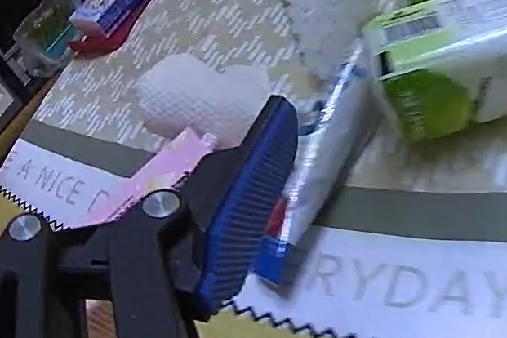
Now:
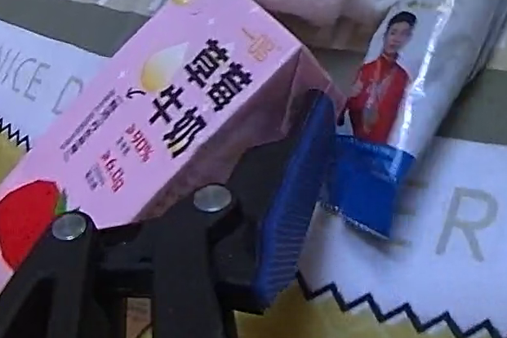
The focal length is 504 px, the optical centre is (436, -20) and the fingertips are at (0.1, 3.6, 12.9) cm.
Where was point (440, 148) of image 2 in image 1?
[313, 232]
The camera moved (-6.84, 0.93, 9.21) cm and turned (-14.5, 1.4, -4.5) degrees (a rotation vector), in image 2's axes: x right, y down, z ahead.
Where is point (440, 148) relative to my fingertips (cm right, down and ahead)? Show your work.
Match in image 1: (313, 232)
Lens distortion: too large to triangulate
Estimated depth ≈ 13.2 cm
Right of the camera ≈ 0.1 cm
Down from the camera ≈ 4.6 cm
Offset = (right, down, depth) - fingertips = (0.1, 4.6, 13.2) - (0.1, 3.6, 12.9) = (0.0, 1.0, 0.3) cm
Is that point where the fingertips would close? yes
